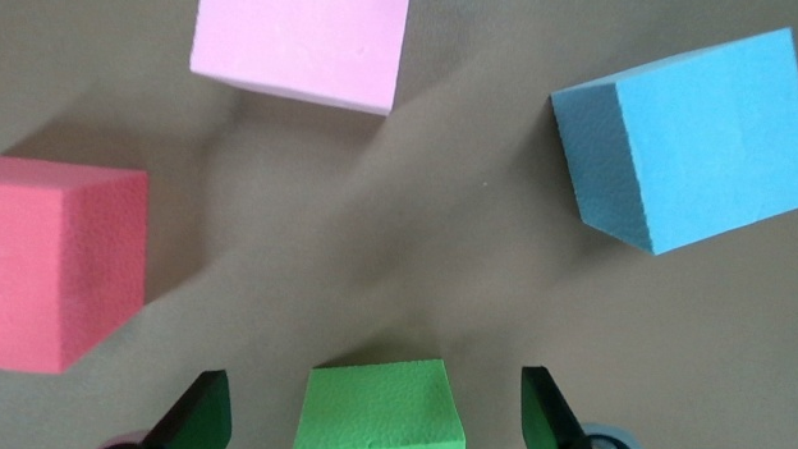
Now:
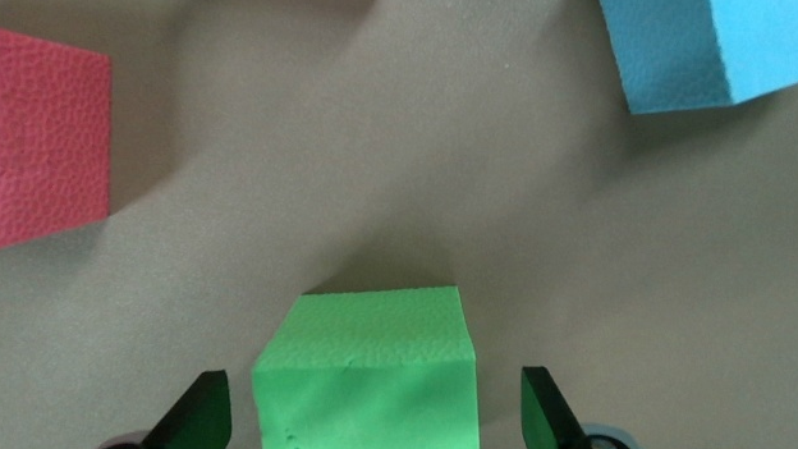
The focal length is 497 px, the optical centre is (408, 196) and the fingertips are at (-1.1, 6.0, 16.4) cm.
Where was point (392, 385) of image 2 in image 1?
out of view
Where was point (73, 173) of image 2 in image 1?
[122, 280]
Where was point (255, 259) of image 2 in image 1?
[273, 339]
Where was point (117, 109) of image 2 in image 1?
[151, 214]
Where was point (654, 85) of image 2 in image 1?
[600, 213]
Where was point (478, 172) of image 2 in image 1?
[461, 267]
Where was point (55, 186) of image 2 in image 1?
[111, 295]
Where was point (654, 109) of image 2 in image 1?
[600, 228]
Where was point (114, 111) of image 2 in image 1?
[150, 217]
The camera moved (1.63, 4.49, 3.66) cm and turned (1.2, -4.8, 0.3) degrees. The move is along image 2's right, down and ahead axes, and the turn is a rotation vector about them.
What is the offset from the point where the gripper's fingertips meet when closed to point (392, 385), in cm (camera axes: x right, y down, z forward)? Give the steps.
Match in image 1: out of view, so can't triangulate
Depth ≈ 12.7 cm
Right of the camera = (x − centre x) × depth / focal length = (392 − 408) × 12.7 / 497 = -0.4 cm
Down from the camera = (y − centre y) × depth / focal length = (385 − 196) × 12.7 / 497 = 4.8 cm
From the fingertips = (right, down, depth) − fingertips = (-0.4, 4.8, 12.7) − (-1.1, 6.0, 16.4) = (0.7, -1.2, -3.7) cm
Between the fingers? maybe
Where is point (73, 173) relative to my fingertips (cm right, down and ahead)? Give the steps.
Match in image 1: (122, 280)
Lens distortion: small
Corrected for the turn = (122, 280) rotated by (-1.2, 4.8, -0.3) degrees = (175, 288)
Parallax in y = 288 − 173 = 115 px
Pixels from centre = 288 − 196 = 92 px
Depth = (focal length × move down − pixels from centre × move ahead) / parallax = (497 × 4.49 − 92 × 3.66) / 115 = (2231.53 − 336.72) / 115 = 1894.81 / 115 = 16.5 cm
Right of the camera ≈ -11.3 cm
Down from the camera ≈ -0.8 cm
From the fingertips = (right, down, depth) − fingertips = (-11.3, -0.8, 16.5) − (-1.1, 6.0, 16.4) = (-10.2, -6.8, 0.1) cm
Between the fingers? no
